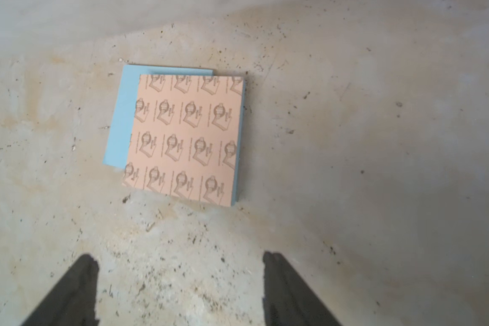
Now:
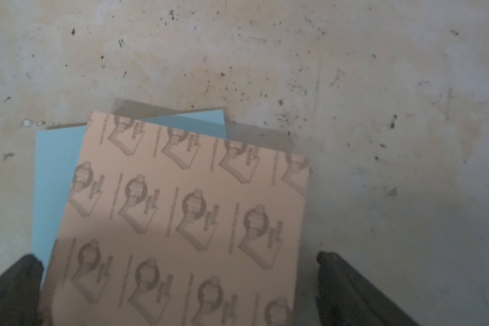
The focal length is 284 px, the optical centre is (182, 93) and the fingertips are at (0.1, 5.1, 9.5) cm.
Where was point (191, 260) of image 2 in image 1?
[190, 132]
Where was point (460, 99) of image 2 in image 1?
[354, 90]
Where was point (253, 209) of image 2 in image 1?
[217, 105]
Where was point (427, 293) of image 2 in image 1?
[289, 183]
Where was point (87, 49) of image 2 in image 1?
[155, 27]
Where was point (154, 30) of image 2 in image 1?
[191, 20]
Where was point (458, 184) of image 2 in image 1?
[330, 136]
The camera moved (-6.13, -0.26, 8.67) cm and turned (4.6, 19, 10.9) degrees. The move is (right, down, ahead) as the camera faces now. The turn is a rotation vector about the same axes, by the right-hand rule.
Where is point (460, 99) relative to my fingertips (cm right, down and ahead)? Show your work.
Match in image 1: (354, 90)
Lens distortion: small
Corrected for the turn = (354, 90) rotated by (-4.6, -19, -10.9) degrees = (243, 92)
Disparity in x = 243 - 460 = -217 px
Pixels from centre = 243 - 182 = 61 px
Depth = (focal length * move right - pixels from centre * move ahead) / disparity = (284 * (-6.13) - 61 * 8.67) / (-217) = (-1740.92 - 528.87) / (-217) = -2269.79 / (-217) = 10.5 cm
Right of the camera = (x - centre x) * depth / focal length = (460 - 182) * 10.5 / 284 = 10.3 cm
Down from the camera = (y - centre y) * depth / focal length = (99 - 93) * 10.5 / 284 = 0.2 cm
From the fingertips = (right, down, depth) - fingertips = (10.3, 0.2, 10.5) - (0.1, 5.1, 9.5) = (10.2, -4.9, 1.0) cm
Between the fingers? no
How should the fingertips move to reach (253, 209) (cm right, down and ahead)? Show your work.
Match in image 1: (217, 105)
Lens distortion: small
Corrected for the turn = (217, 105) rotated by (-4.6, -19, -10.9) degrees = (126, 130)
Disparity in x = 126 - 253 = -127 px
Pixels from centre = 126 - 182 = -56 px
Depth = (focal length * move right - pixels from centre * move ahead) / disparity = (284 * (-6.13) - (-56) * 8.67) / (-127) = (-1740.92 - (-485.52)) / (-127) = -1255.4 / (-127) = 9.9 cm
Right of the camera ≈ 2.5 cm
Down from the camera ≈ 3.7 cm
From the fingertips = (right, down, depth) - fingertips = (2.5, 3.7, 9.9) - (0.1, 5.1, 9.5) = (2.4, -1.4, 0.4) cm
Between the fingers? maybe
